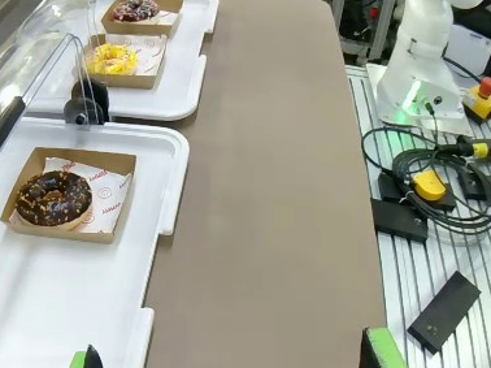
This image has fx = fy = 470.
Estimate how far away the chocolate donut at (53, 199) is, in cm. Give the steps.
Actual span ≈ 9.1 cm
Opposite edges: (17, 196), (91, 200)
Span in the image = √((91 - 17)² + (200 - 196)²) = 74 px
Depth = focal length · actual span / span in the image = 470 · 9.1 / 74 = 57.8 cm
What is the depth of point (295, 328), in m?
0.48
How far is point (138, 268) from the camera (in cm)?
51.5
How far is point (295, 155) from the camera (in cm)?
65.4
